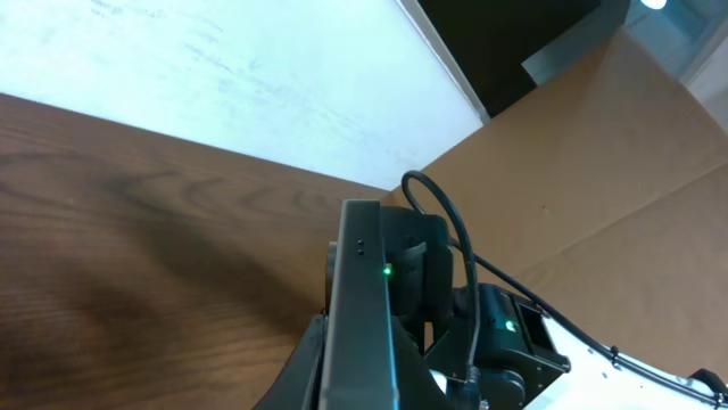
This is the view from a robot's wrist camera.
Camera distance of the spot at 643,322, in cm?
86
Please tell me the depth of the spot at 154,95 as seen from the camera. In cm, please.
46
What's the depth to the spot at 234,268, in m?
0.49
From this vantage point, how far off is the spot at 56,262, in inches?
13
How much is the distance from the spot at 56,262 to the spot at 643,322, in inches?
43
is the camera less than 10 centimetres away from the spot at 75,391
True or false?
False.
